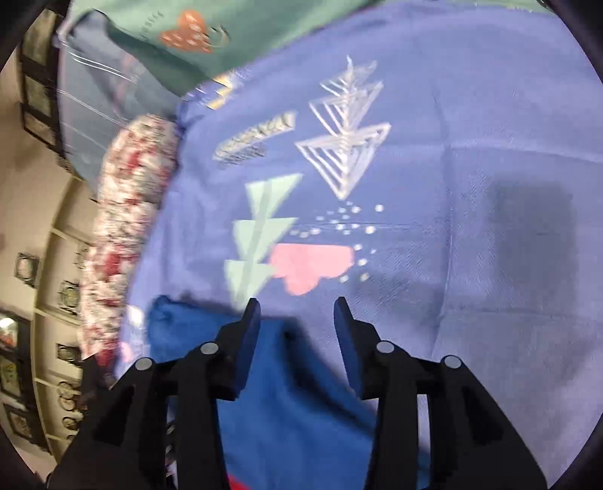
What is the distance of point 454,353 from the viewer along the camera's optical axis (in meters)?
0.114

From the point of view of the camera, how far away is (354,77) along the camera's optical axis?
208mm

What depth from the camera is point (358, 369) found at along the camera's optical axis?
7.1 cm

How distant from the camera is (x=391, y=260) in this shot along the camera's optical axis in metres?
0.162

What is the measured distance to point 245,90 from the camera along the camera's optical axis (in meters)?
0.331

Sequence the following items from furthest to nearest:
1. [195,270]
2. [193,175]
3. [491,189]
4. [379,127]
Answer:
[193,175] > [195,270] > [379,127] > [491,189]

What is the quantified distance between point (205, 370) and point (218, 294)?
0.214m

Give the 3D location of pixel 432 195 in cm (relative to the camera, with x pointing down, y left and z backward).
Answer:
(-3.9, -10.1, -15.1)

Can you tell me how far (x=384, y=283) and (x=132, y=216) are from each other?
573 millimetres

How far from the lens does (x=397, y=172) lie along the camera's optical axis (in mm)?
170

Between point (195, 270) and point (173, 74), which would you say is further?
point (173, 74)

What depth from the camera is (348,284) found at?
0.581 feet

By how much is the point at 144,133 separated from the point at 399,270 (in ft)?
2.079

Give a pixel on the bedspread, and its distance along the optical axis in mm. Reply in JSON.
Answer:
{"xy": [452, 169], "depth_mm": 142}

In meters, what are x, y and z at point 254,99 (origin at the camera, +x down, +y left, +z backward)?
(-0.231, 0.069, -0.308)

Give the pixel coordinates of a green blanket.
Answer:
(211, 34)

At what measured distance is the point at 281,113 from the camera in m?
0.262

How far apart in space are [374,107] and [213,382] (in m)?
0.243
